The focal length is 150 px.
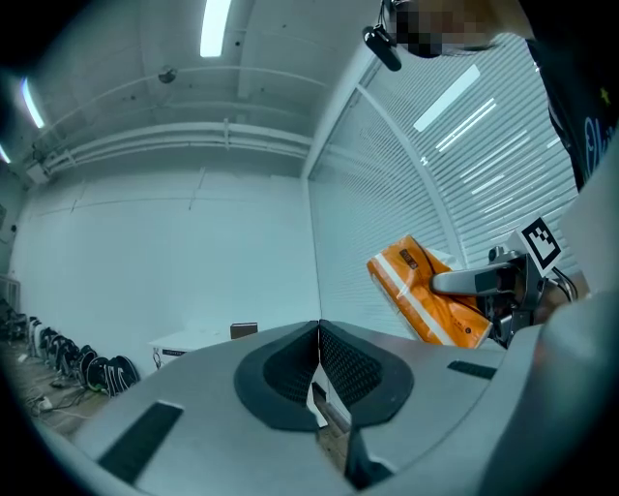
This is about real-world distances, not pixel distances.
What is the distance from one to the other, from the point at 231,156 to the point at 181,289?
200.0cm

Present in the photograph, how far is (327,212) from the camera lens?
4.618 ft

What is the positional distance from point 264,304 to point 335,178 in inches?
59.36

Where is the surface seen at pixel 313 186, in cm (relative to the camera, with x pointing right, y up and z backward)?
(2.9, 74.7, -167.8)

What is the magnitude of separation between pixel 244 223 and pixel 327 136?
137.9cm

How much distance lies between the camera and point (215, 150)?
5.980 ft

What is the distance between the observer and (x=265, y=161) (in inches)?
81.78

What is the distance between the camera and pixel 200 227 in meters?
1.50

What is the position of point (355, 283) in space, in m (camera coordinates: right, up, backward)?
(0.327, -0.259, -1.042)

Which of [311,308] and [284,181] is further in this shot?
[284,181]

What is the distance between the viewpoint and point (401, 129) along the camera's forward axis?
23.08 inches

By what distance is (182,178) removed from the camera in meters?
1.54

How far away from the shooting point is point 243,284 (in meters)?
1.52

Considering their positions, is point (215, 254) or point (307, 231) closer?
point (215, 254)

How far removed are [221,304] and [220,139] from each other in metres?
1.96

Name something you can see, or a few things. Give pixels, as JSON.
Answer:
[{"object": "packet", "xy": [425, 291]}]

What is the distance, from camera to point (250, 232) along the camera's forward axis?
5.609 ft

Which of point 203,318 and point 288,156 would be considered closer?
point 203,318
